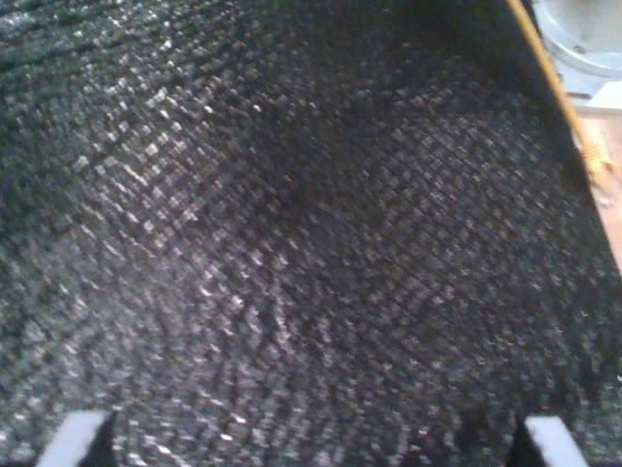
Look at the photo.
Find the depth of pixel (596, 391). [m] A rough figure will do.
0.31
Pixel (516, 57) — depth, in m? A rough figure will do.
0.41
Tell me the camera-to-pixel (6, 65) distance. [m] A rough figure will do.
0.34
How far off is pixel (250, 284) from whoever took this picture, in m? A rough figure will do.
0.31
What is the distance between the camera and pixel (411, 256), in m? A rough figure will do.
0.33
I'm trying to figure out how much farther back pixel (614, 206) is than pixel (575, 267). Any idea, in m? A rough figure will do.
0.12
